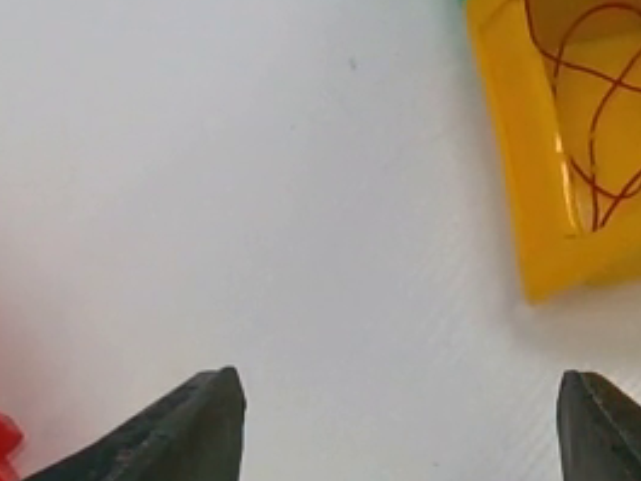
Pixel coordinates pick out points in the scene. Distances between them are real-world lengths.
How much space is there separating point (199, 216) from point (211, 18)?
93 millimetres

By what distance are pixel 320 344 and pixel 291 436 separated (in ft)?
0.113

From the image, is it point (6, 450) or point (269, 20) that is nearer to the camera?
point (6, 450)

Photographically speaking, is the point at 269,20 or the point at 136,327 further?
the point at 269,20

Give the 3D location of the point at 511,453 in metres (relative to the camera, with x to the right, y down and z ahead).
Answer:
(0.065, 0.072, 0.312)

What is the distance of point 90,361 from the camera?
14.10 inches

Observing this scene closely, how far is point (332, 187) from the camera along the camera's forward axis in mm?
368

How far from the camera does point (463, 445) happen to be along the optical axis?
317 mm

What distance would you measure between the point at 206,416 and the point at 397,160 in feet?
0.813

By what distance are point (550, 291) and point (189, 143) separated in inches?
6.42

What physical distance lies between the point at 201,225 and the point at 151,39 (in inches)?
3.67

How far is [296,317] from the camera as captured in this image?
0.349m

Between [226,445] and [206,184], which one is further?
[206,184]

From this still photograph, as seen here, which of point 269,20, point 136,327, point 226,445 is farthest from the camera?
point 269,20

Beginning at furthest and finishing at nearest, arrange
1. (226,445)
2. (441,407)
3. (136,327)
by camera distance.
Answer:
(136,327) → (441,407) → (226,445)

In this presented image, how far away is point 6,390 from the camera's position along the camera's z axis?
0.361 m

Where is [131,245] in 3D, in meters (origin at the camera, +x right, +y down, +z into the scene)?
(-0.071, 0.002, 0.375)

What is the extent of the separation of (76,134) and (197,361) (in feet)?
0.376

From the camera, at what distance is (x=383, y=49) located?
389mm

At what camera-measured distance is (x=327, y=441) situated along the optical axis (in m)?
0.327

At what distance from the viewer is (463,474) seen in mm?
313

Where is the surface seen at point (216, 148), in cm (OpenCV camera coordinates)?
(-4.0, -3.6, 38.6)

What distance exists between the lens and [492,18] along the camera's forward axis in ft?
1.098
